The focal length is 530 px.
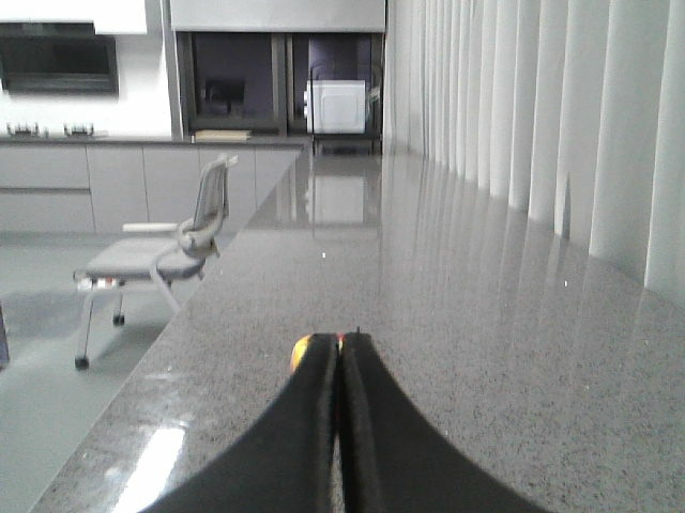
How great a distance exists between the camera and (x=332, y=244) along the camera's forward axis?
3.373ft

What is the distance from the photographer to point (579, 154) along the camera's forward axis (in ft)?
3.37

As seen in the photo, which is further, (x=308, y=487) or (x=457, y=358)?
(x=457, y=358)

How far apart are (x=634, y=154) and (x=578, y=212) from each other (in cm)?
19.7

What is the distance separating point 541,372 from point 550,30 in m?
0.87

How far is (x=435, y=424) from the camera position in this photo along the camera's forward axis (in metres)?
0.45

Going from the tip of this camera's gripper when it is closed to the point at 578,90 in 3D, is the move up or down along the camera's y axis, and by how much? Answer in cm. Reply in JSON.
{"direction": "up", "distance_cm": 31.3}

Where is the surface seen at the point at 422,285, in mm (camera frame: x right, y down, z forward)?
(119, 71, 791)

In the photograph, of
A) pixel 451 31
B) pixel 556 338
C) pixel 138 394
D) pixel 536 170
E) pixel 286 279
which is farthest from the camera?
pixel 451 31

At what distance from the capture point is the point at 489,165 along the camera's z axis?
1.60 metres

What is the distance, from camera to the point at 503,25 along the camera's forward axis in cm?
146.0

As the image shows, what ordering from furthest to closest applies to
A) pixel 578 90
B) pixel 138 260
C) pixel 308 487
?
pixel 138 260, pixel 578 90, pixel 308 487

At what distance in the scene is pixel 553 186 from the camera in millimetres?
1164

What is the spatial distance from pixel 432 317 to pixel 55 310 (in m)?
2.77

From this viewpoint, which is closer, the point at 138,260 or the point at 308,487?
the point at 308,487

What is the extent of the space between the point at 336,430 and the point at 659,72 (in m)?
0.90

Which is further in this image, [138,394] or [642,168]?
[642,168]

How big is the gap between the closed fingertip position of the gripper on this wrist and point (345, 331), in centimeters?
52.1

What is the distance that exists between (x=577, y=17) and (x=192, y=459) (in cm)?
100.9

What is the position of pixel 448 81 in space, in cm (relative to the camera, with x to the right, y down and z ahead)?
(41.8, -61.7, 208.9)

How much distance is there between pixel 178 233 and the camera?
2.13m

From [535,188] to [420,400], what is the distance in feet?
2.84

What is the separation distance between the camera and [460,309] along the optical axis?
0.70 metres

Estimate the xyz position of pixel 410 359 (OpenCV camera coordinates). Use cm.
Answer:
(7.2, 13.0, 56.4)

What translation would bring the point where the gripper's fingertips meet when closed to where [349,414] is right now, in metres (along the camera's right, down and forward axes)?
(0.001, 0.000, -0.029)

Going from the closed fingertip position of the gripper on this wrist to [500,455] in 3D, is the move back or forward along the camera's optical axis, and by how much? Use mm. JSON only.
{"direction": "forward", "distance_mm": 291}

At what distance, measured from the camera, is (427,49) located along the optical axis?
2494 millimetres
